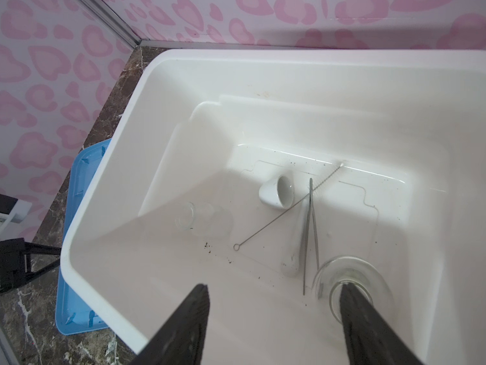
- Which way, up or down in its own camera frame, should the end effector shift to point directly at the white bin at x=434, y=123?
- Up.
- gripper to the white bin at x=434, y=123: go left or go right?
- Right.
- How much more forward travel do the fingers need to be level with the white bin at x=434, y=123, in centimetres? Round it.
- 10 centimeters.
